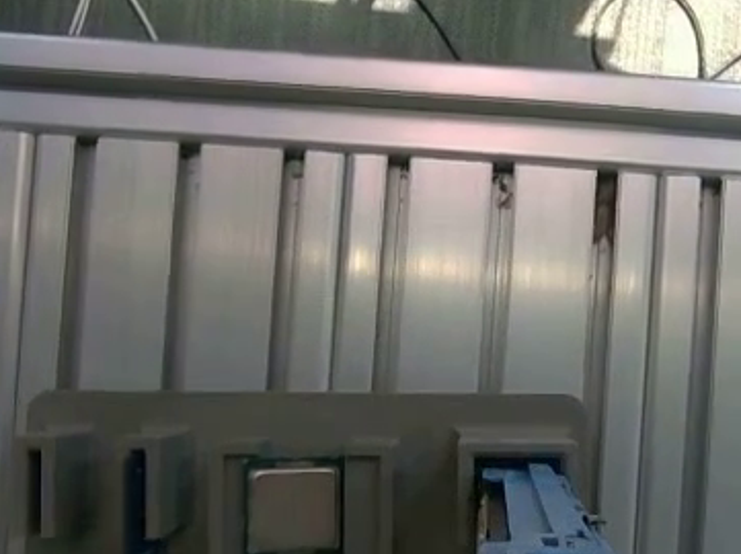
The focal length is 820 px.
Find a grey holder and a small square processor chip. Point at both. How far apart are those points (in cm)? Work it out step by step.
Grey holder: at (107, 425), depth ≈ 29.6 cm
Small square processor chip: at (290, 507), depth ≈ 28.8 cm
Gap in the image plane ≈ 7.5 cm
Depth gap = 29.6 − 28.8 = 0.8 cm
Straight-line distance = √(gap in the image plane² + depth gap²) = √(7.5² + 0.8²) = 7.5 cm
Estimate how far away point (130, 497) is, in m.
0.27
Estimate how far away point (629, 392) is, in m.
0.31
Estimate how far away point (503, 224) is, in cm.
31.5
